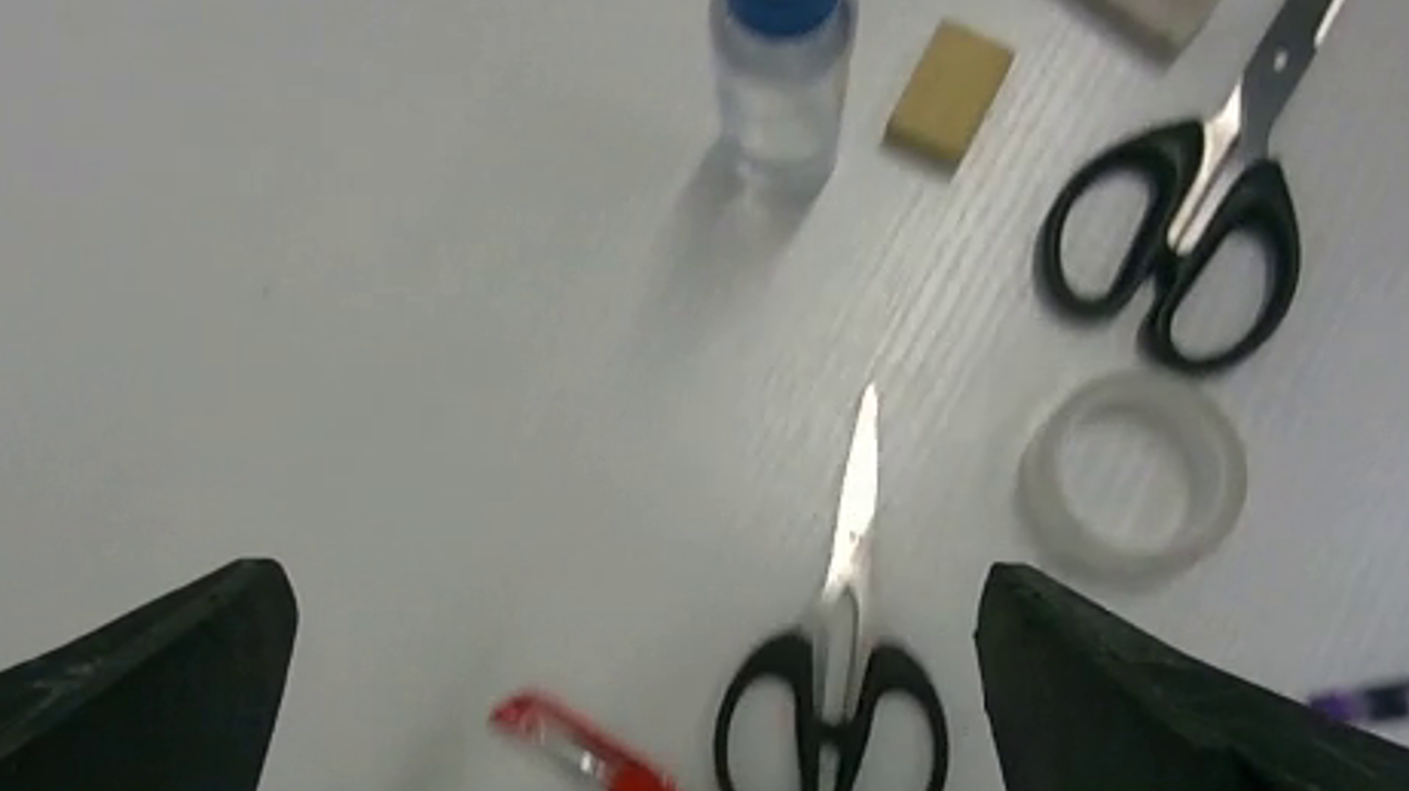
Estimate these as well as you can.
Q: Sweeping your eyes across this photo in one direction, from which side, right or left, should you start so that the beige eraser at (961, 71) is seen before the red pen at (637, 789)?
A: right
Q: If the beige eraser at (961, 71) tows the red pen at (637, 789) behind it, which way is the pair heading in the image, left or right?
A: right
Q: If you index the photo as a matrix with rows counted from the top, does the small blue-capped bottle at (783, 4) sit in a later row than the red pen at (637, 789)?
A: no
